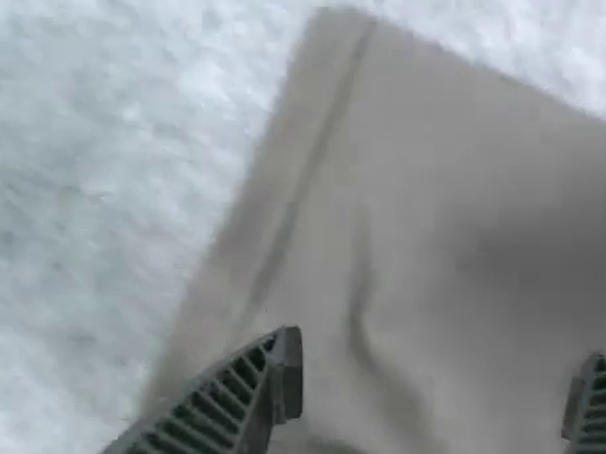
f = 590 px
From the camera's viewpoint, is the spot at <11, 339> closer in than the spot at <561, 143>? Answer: No
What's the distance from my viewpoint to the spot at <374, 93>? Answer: The depth is 189 mm.
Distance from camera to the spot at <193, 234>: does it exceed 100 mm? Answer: Yes
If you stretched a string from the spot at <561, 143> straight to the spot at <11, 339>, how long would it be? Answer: Best guess: 197 mm.
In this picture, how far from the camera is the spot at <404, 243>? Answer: 186 mm.
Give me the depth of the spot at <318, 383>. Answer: Approximately 191 mm.
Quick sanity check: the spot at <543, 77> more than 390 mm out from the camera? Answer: No
